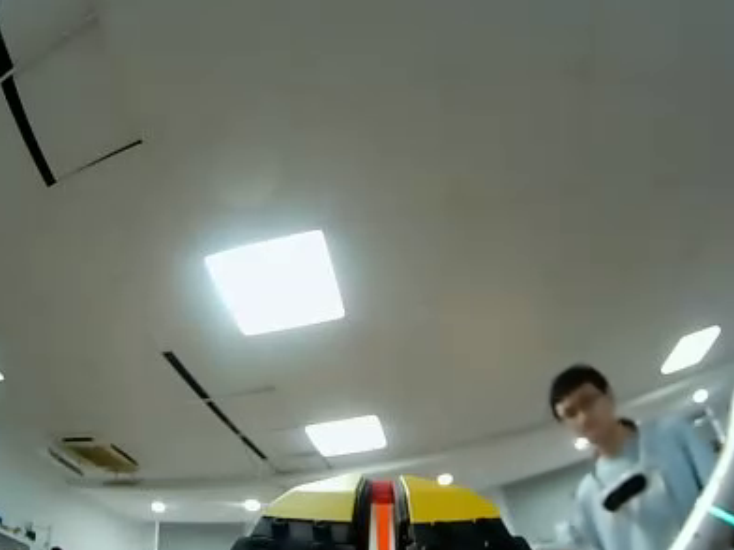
<question>Tell which is farther away: the spot at pixel (630, 86) or the spot at pixel (111, 519).
[a] the spot at pixel (111, 519)
[b] the spot at pixel (630, 86)</question>
<answer>a</answer>
<question>Tell which is farther away: the spot at pixel (208, 539) or the spot at pixel (266, 83).
[a] the spot at pixel (208, 539)
[b] the spot at pixel (266, 83)</question>
<answer>a</answer>
<question>Tell which is farther away: the spot at pixel (689, 326) or the spot at pixel (667, 144).
[a] the spot at pixel (689, 326)
[b] the spot at pixel (667, 144)</question>
<answer>a</answer>
